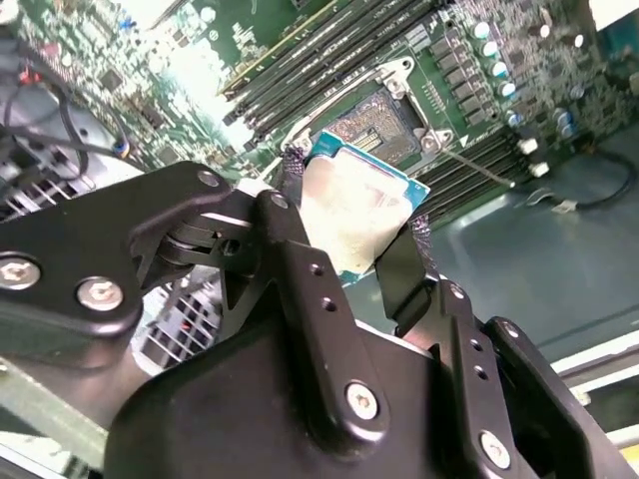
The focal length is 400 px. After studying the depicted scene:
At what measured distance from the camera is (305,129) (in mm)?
268

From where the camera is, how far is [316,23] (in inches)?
9.15

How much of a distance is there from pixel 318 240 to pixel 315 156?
0.033m

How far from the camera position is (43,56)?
24.8 centimetres

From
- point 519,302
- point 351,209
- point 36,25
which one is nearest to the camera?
point 351,209

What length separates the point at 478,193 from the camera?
11.40 inches

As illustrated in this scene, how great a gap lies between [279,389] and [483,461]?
0.035 m

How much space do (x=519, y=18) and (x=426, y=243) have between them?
0.581 feet

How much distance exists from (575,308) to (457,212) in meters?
0.119

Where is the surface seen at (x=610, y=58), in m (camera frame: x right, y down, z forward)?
(0.179, -0.110, 0.239)

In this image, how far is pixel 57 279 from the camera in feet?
0.194

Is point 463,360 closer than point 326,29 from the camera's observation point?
Yes

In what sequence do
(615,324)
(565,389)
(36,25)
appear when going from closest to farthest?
1. (565,389)
2. (615,324)
3. (36,25)

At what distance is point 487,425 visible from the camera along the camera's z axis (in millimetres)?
71

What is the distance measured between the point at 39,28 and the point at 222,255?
0.793ft

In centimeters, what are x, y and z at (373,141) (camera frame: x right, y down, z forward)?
(3.8, -6.5, 26.9)

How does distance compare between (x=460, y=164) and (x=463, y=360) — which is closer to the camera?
(x=463, y=360)

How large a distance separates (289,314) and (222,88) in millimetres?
220

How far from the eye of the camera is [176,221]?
0.089 metres

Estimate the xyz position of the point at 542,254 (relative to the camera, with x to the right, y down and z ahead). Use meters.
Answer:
(0.134, 0.010, 0.234)

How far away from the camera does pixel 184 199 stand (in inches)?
3.61

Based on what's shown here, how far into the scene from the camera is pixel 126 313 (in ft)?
0.199
